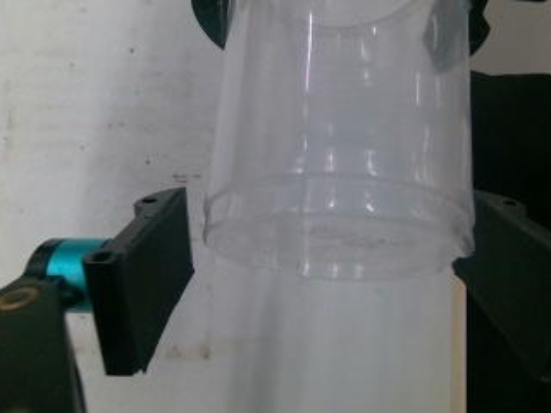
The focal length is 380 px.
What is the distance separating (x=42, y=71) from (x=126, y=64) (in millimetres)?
48

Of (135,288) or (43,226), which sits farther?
(43,226)

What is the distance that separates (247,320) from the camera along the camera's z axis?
0.210 meters

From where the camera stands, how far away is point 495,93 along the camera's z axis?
34.9 cm

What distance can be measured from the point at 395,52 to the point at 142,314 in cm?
7.9

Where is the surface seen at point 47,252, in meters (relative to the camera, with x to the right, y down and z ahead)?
(-0.052, 0.010, 0.087)

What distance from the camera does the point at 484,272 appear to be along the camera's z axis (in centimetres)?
9.6

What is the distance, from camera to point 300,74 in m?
0.082

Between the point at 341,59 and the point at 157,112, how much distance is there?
16.4cm

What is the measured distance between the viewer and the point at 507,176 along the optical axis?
34.4 centimetres

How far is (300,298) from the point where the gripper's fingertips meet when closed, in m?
0.109

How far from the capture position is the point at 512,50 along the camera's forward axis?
80.5cm

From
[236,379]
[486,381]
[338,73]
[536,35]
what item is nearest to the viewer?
[338,73]

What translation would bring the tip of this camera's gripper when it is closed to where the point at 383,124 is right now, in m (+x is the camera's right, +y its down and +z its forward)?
(0.010, -0.025, -0.033)

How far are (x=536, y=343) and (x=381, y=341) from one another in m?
0.143

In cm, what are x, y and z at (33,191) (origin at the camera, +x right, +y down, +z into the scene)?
(-13.5, -0.8, 21.3)

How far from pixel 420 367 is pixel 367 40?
194 millimetres

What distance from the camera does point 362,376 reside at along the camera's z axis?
0.209 meters

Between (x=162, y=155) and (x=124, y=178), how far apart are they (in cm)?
2.5

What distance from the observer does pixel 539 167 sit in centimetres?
34.6

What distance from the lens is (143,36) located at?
0.226 m

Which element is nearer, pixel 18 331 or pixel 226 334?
pixel 18 331

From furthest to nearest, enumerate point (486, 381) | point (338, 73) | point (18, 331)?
point (486, 381) > point (338, 73) > point (18, 331)

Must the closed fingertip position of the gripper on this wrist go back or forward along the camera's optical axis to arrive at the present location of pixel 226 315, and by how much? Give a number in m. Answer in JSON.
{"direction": "forward", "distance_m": 0.096}

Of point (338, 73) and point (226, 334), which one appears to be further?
point (226, 334)

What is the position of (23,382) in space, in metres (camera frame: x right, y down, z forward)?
(-0.033, 0.023, 0.050)

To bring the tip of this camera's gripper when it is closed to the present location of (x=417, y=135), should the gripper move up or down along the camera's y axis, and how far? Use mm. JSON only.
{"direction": "up", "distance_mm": 23}
